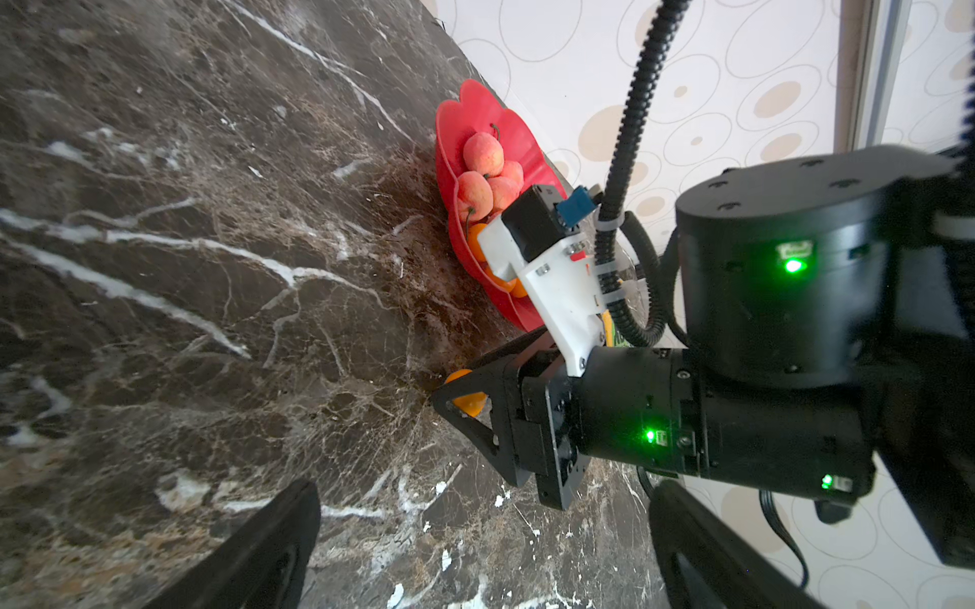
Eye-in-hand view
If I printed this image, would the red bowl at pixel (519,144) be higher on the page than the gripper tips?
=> Yes
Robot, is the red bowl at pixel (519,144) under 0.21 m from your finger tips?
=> No
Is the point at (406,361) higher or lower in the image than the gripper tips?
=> Higher
